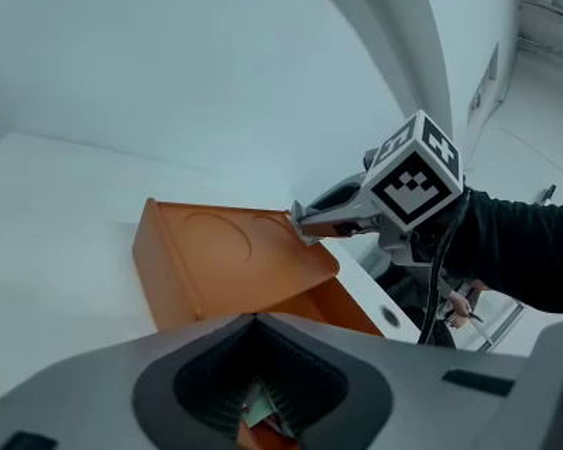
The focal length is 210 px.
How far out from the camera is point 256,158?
0.60 metres

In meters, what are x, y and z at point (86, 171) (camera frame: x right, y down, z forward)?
(-0.321, -0.086, 0.262)

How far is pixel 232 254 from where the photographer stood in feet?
0.72

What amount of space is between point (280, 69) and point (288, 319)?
1.822ft

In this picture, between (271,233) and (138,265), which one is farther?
(271,233)

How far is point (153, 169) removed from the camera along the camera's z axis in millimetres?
385

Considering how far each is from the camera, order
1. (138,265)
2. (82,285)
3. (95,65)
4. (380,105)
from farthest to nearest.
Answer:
(380,105), (95,65), (138,265), (82,285)

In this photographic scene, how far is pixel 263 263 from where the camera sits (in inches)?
9.40

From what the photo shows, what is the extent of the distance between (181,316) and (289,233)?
0.695ft

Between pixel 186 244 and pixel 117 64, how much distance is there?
37.7 centimetres

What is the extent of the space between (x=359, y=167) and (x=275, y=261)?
2.778 ft

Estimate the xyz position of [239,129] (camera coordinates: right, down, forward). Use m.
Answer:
(-0.104, -0.245, 0.504)

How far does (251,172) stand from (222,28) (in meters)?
0.39

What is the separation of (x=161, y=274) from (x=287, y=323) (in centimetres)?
12.8

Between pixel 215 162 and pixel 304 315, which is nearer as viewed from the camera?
pixel 304 315

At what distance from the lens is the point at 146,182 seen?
13.45 inches

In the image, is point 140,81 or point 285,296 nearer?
point 285,296

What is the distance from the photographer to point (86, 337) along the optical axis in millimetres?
126

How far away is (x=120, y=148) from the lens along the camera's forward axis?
359mm

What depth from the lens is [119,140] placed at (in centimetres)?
34.7

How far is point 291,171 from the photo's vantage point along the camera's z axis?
0.72 meters

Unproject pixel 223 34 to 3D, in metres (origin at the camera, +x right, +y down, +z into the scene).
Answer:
(-0.107, -0.389, 0.330)

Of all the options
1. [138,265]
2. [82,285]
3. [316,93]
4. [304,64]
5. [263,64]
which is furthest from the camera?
[316,93]
